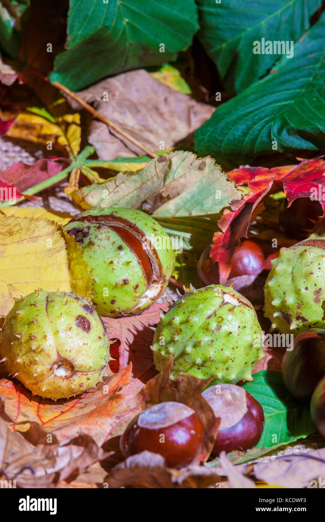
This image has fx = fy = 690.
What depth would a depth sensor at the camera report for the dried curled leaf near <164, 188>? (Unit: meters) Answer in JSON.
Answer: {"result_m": 0.349}
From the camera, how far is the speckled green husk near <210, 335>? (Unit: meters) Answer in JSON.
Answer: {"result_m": 0.281}
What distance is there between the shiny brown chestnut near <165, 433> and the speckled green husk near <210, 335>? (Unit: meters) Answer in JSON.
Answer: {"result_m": 0.049}
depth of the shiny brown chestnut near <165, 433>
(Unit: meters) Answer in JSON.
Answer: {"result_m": 0.249}
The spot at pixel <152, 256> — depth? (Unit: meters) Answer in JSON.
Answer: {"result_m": 0.317}
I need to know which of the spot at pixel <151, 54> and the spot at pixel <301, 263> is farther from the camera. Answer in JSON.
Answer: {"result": "spot at pixel <151, 54>"}
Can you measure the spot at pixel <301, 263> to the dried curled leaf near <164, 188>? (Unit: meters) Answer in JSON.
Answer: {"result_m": 0.084}
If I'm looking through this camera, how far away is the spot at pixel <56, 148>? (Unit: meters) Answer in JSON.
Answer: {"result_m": 0.445}
